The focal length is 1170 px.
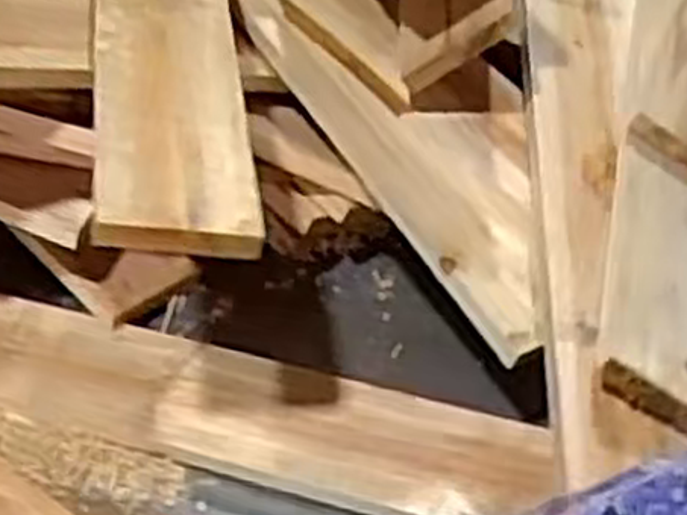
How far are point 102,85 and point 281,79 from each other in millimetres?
184

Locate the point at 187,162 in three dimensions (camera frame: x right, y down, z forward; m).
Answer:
(-0.078, -0.047, 0.574)

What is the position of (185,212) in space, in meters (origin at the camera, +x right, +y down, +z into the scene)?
(-0.075, -0.021, 0.549)

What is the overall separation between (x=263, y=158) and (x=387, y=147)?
0.083 m

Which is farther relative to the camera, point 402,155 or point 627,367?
point 402,155

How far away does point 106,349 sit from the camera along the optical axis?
74.7 cm

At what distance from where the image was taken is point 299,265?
2.679 feet

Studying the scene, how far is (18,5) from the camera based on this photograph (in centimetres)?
66.9

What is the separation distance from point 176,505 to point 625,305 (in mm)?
277

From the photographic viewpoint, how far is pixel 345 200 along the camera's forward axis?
76.6 cm

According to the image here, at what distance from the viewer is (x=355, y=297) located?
79.6cm

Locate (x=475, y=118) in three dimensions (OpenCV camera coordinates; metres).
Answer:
(0.082, -0.088, 0.751)

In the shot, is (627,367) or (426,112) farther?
(426,112)

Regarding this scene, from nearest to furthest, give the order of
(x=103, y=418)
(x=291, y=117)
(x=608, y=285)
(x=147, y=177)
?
(x=147, y=177) → (x=608, y=285) → (x=103, y=418) → (x=291, y=117)

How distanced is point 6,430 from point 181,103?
0.247 meters

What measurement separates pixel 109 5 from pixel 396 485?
0.326 metres

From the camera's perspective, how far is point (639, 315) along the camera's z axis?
2.068ft

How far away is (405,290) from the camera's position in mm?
793

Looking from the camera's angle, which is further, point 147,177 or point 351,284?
point 351,284

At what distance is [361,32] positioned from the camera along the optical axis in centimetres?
78.4

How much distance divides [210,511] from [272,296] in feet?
0.531

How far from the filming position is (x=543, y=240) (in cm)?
70.5

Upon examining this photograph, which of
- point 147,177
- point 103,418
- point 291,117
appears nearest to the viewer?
point 147,177
